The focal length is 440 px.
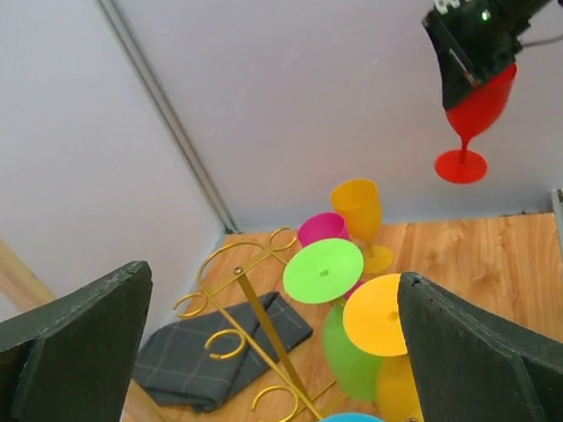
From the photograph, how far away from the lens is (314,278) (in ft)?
1.292

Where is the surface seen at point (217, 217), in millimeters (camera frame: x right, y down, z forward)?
(-166, 16, 1135)

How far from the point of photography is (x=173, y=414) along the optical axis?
2.422 ft

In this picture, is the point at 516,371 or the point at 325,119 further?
the point at 325,119

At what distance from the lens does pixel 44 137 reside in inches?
28.57

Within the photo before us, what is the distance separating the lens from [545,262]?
71.7cm

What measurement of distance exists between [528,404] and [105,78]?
0.915 metres

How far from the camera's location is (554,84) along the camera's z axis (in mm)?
714

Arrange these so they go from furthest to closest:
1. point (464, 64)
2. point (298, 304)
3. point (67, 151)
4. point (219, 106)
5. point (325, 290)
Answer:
point (219, 106), point (298, 304), point (67, 151), point (464, 64), point (325, 290)

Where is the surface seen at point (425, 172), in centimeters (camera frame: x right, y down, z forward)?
(29.0, -7.8, 89.1)

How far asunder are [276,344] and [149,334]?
0.477 meters

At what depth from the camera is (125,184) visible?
874 millimetres

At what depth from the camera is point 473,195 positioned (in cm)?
89.4

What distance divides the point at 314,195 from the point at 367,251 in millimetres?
209

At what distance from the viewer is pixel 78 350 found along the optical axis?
0.094 meters

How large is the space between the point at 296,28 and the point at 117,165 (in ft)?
1.393

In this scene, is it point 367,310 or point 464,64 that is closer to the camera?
point 367,310

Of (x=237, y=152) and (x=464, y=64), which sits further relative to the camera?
(x=237, y=152)

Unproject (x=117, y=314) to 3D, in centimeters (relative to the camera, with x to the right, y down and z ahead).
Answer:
(-4.4, 2.8, 11.7)

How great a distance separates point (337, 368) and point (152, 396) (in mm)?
459

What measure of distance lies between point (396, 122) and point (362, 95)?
0.274 ft

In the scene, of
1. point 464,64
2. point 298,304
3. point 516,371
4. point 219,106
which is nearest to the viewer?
point 516,371

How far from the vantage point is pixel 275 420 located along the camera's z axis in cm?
66.6
